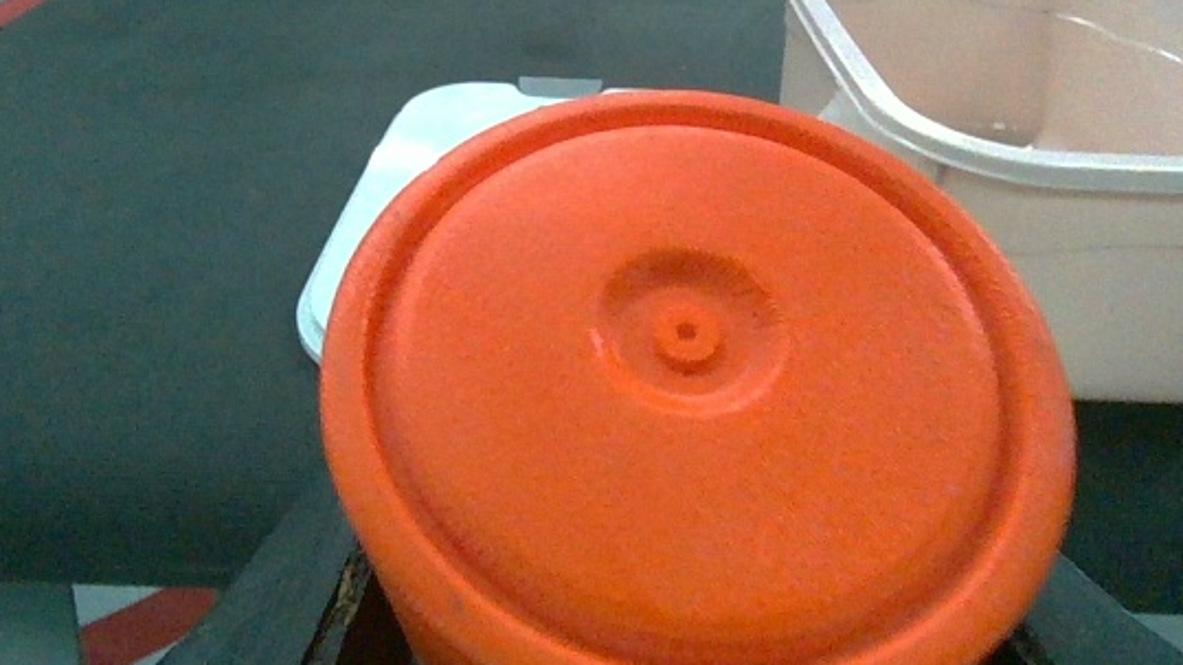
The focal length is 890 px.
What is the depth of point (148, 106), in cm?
69.9
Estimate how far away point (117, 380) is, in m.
0.43
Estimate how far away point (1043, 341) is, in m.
0.06
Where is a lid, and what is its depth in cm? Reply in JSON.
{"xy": [701, 431], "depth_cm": 6.2}
